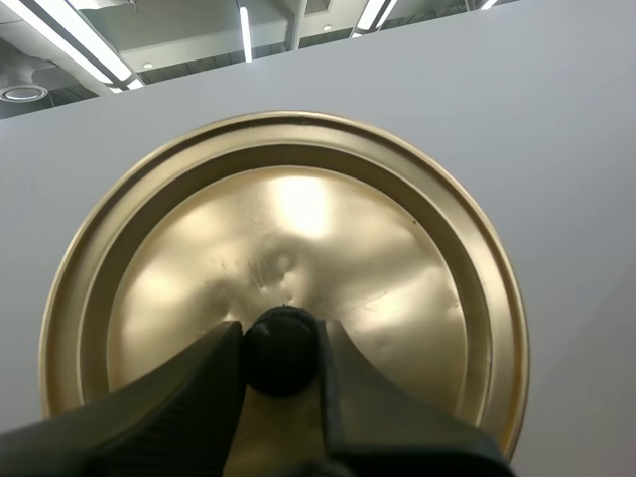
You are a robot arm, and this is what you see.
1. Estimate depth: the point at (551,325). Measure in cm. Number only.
47.2
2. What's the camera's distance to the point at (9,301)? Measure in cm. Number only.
37.4
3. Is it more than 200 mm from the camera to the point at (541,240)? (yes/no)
yes
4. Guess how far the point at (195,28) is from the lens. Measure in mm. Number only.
2914
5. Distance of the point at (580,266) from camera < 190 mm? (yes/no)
no
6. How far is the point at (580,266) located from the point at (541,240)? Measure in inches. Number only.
2.5
